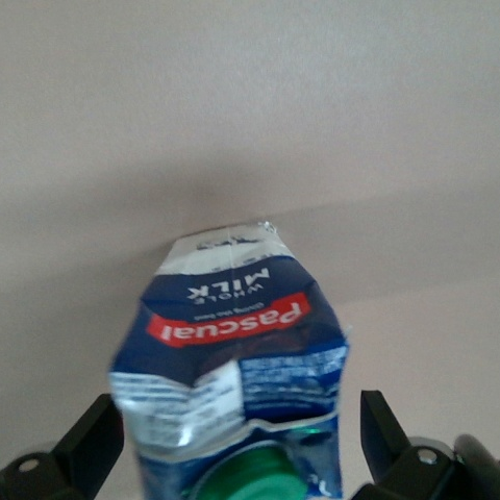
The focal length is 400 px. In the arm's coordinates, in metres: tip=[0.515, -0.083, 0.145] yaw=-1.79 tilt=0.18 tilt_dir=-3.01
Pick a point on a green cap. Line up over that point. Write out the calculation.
Green cap: pixel (259, 473)
Spot straight below the gripper: (239, 279)
Gap right in the image ~ 0.005 m
Gap up in the image ~ 0.010 m (as if seen from straight overhead; perspective puts the point's pixel below the landing spot)
Image right, in the arm's axes = (cos(yaw), sin(yaw)) = (cos(-1.79), sin(-1.79)) = (-0.217, -0.976)
Image up, in the arm's axes = (-sin(yaw), cos(yaw)) = (0.976, -0.217)
Move = gap right * image right + gap up * image up = 0.005 * (-0.217, -0.976) + 0.010 * (0.976, -0.217) = (0.009, -0.007) m
Goal = tip + move = (0.515, -0.083) + (0.009, -0.007) = (0.524, -0.090) m
Length of the move = sqrt(0.009**2 + (-0.007)**2) = 0.011 m
Lined up before the move (within 0.02 m)? 0.011 < 0.02, so yes
